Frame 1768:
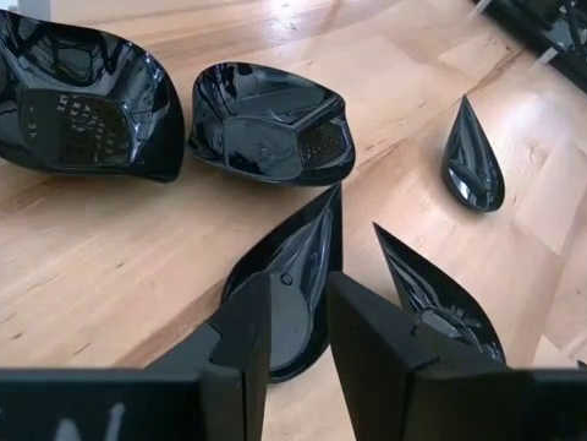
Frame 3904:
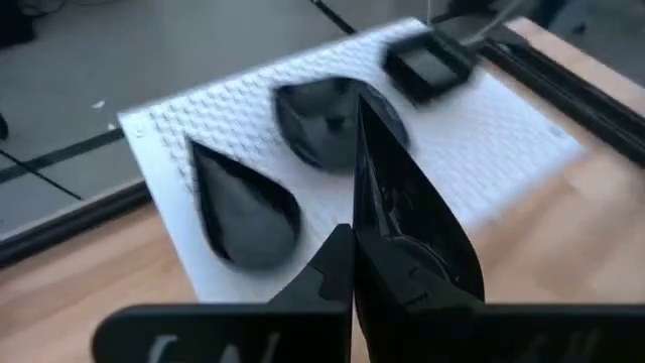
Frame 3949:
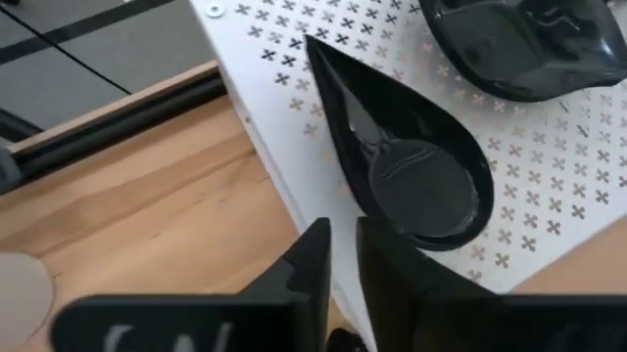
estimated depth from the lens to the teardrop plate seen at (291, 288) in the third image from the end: 171 millimeters
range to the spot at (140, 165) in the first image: 158 millimeters
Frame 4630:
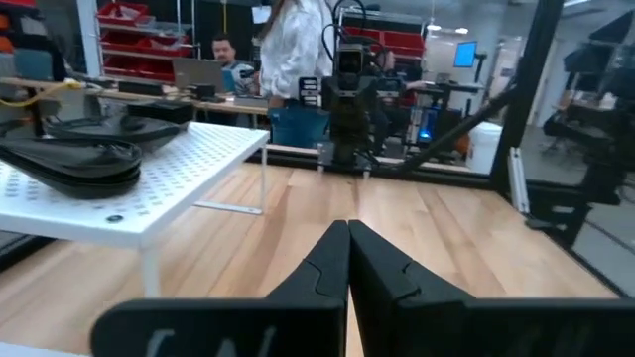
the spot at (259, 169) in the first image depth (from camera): 203 millimeters
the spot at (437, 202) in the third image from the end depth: 140 millimeters
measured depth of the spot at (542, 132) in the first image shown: 411 millimeters
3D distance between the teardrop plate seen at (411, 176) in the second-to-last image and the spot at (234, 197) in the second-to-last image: 200 millimeters
